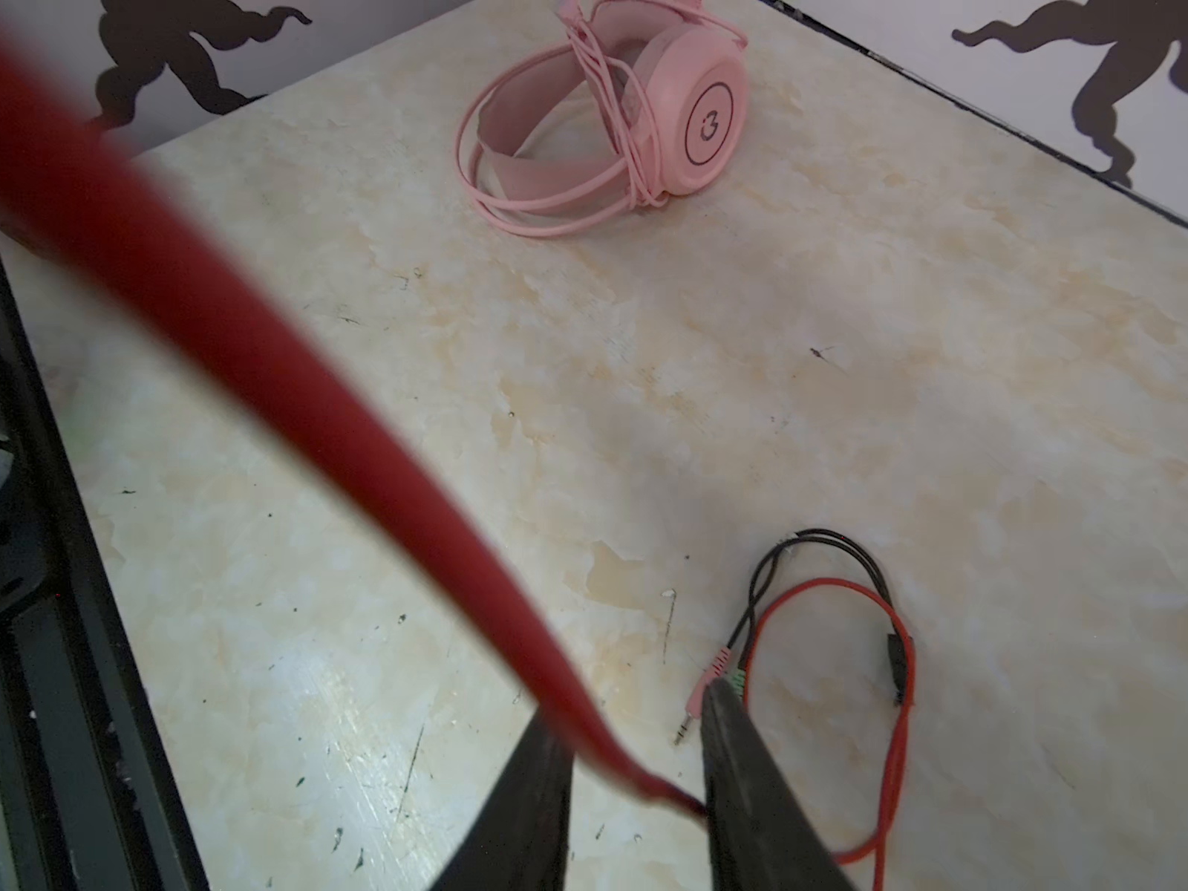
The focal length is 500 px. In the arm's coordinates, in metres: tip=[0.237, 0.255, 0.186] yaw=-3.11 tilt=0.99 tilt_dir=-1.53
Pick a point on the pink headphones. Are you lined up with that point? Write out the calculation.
Pink headphones: pixel (619, 132)
Going straight down, the gripper lands at: (633, 720)
Gap right in the image ≈ -0.005 m
Gap up in the image ≈ 0.328 m
Image right, in the arm's axes = (cos(yaw), sin(yaw)) = (cos(-3.11), sin(-3.11)) = (-1.000, -0.032)
Image up, in the arm's axes = (-sin(yaw), cos(yaw)) = (0.032, -1.000)
Move = gap right × image right + gap up × image up = -0.005 × (-1.000, -0.032) + 0.328 × (0.032, -1.000) = (0.015, -0.328) m
Target = tip + move = (0.237, 0.255) + (0.015, -0.328) = (0.252, -0.073) m
Distance to move = √(0.015² + (-0.328)²) = 0.328 m
Lined up (within 0.02 m)? 0.328 ≥ 0.02, so no
